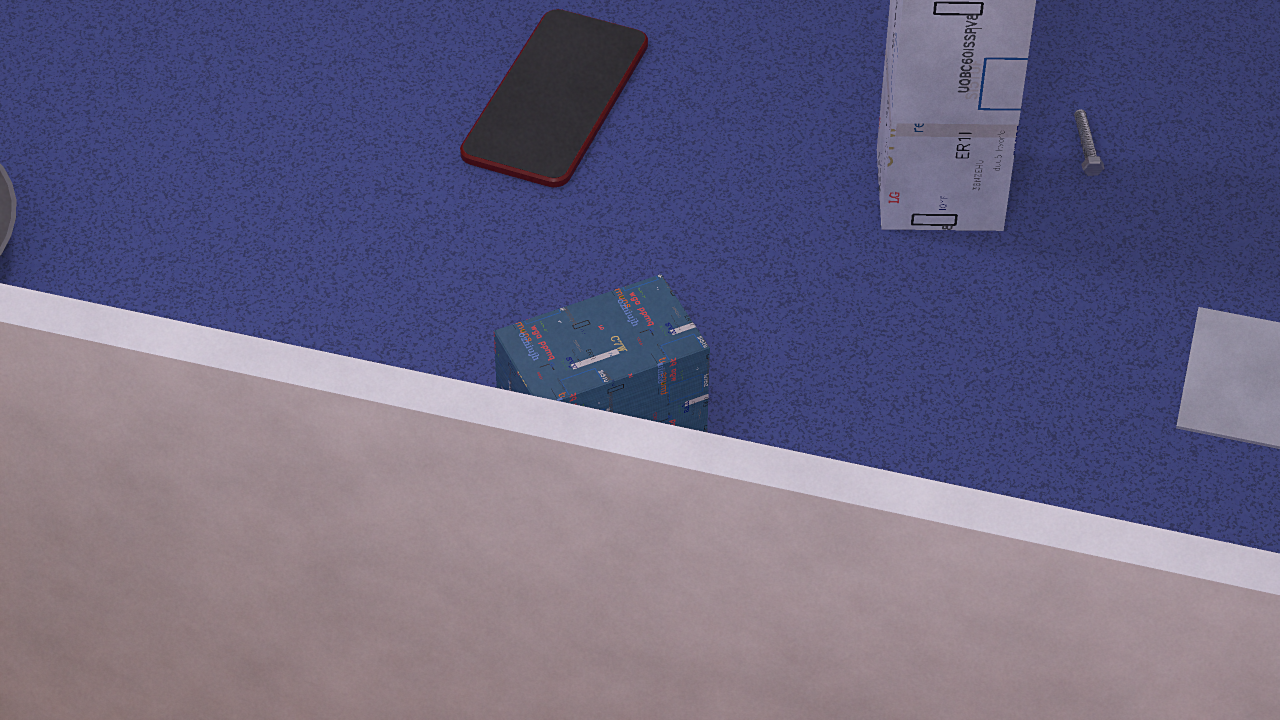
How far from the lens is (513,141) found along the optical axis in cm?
178.9

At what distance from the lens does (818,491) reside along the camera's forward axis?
3.558ft

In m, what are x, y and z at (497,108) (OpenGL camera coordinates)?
(-0.093, 0.164, -1.809)

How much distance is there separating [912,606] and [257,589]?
30.4cm

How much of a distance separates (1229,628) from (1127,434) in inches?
22.35

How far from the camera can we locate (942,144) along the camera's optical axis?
1.69 m

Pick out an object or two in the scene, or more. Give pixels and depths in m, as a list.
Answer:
- phone (554, 98): 1.816 m

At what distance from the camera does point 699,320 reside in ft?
5.56

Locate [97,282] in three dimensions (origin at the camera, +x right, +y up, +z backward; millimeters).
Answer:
(-335, 48, -1716)

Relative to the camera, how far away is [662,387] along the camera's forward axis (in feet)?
4.80

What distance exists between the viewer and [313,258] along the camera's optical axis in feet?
5.67

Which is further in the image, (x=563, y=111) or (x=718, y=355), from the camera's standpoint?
(x=563, y=111)

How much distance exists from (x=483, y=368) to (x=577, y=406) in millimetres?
560

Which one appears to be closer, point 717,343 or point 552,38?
point 717,343

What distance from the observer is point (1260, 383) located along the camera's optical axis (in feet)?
5.44

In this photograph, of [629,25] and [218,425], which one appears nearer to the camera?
[218,425]

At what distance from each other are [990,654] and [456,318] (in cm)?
64.0

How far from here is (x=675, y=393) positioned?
1.47 m
